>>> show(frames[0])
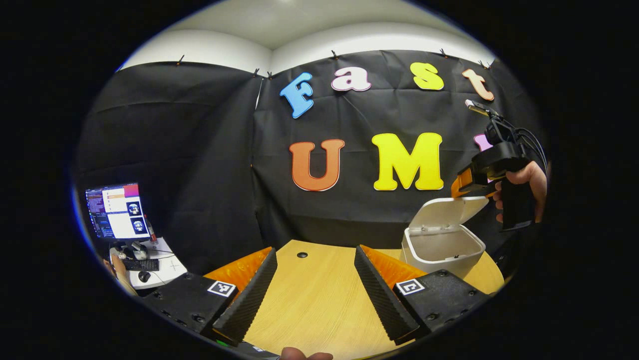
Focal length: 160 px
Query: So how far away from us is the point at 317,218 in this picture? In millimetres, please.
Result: 834
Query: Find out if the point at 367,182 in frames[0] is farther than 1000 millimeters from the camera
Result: no
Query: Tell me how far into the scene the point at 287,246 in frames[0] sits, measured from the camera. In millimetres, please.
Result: 817
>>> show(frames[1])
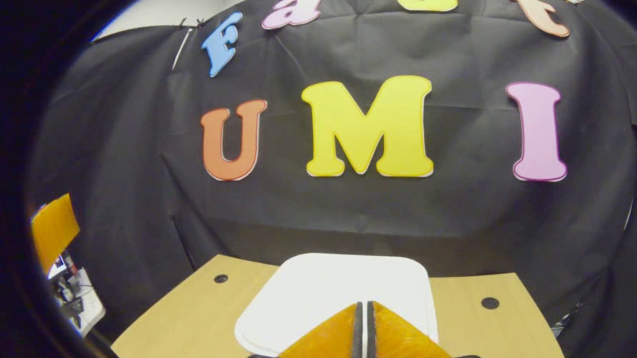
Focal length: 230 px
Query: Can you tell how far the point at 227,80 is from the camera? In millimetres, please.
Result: 736
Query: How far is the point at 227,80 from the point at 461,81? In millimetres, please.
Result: 771
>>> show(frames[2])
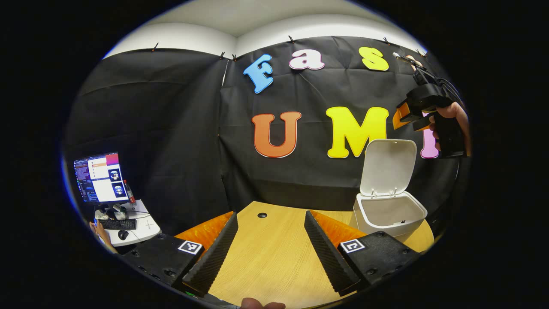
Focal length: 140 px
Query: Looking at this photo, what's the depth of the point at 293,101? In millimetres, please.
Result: 705
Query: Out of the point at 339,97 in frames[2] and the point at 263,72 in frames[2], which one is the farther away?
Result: point at 263,72 in frames[2]
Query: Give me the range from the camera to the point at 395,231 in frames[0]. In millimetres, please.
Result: 717
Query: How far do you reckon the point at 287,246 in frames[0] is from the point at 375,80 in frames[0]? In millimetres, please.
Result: 1140
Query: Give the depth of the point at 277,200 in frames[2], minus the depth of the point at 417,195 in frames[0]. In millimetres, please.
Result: 166
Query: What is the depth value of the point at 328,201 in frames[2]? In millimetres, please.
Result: 722
